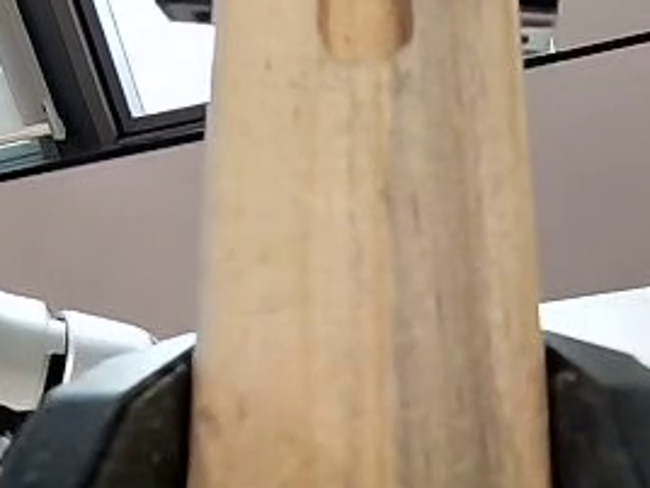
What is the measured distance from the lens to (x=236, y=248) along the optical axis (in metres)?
0.092

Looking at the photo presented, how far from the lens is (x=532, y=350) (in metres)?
0.083

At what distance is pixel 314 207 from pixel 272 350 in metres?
0.018

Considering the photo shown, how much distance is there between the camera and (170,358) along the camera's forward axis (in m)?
0.087

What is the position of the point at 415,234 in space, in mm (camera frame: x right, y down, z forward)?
(11, -1, 88)

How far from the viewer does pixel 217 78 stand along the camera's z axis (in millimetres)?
104

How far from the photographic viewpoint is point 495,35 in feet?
0.329

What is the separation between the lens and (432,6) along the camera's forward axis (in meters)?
0.101

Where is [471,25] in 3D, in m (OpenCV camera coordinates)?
(0.020, -0.029, 0.100)

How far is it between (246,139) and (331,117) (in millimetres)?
11

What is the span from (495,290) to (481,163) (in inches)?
0.67

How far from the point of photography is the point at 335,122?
3.74 inches

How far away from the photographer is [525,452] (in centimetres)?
7.8

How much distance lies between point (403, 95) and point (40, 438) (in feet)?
0.190

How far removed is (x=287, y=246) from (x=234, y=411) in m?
0.021

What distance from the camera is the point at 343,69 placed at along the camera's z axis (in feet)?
0.320

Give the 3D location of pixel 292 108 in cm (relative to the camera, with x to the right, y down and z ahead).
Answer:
(-0.4, -1.7, 9.7)

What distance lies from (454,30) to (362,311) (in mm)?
41

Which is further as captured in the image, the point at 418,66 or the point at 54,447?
the point at 418,66

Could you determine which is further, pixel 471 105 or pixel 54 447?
pixel 471 105
